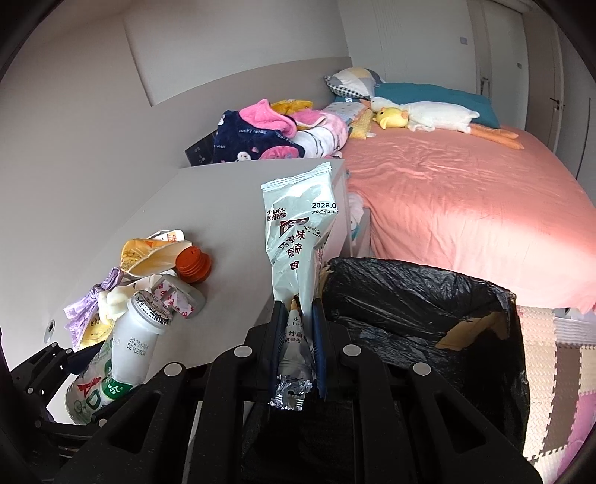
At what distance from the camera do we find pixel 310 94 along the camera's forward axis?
1238 millimetres

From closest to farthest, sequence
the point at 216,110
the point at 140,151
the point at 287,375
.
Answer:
1. the point at 287,375
2. the point at 140,151
3. the point at 216,110

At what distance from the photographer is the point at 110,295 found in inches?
7.88

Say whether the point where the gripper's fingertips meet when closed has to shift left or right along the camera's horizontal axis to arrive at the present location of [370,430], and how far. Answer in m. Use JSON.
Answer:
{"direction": "right", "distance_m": 0.017}

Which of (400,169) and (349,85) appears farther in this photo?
(349,85)

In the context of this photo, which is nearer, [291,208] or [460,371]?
[291,208]

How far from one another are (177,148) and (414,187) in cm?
81.4

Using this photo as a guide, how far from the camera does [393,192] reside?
2.436ft

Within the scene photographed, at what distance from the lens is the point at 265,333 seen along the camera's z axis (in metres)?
0.091

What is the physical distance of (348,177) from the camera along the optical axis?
2.613 ft

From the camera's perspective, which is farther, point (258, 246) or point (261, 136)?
point (261, 136)

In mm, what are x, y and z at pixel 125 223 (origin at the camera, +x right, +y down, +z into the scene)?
(-423, -66, 442)

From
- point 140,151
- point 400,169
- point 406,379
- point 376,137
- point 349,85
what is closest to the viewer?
point 406,379

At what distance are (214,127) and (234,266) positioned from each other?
25.13 inches

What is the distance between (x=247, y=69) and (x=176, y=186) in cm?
64.1

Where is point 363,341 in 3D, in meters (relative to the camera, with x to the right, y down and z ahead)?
(0.129, 0.179, 0.412)

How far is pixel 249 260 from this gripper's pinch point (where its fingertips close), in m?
0.150

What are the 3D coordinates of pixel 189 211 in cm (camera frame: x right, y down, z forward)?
(-20.1, -7.3, 38.5)

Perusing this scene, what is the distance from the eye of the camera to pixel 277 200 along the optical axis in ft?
0.463

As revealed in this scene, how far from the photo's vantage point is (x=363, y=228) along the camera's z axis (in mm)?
713

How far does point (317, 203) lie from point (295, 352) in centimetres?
8.2

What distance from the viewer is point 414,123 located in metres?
1.122

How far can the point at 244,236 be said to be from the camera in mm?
297

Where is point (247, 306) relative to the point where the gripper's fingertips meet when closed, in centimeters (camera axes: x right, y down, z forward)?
(-5.3, 2.0, 9.4)

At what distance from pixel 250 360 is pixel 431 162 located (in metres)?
1.077

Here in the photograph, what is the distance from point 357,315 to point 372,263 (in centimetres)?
13.2

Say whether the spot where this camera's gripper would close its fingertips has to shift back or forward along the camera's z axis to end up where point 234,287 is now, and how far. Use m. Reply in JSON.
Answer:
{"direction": "forward", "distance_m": 0.113}
